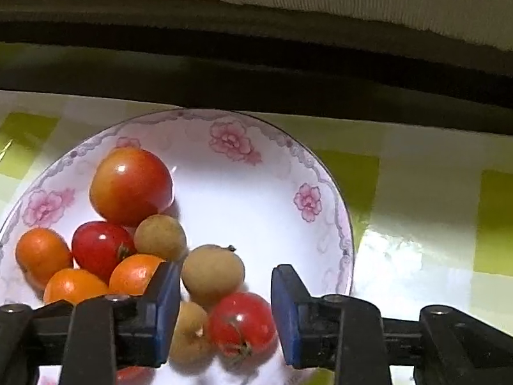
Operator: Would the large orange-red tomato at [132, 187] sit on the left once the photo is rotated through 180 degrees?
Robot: no
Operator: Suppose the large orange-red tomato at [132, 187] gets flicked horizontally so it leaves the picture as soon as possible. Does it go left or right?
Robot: left
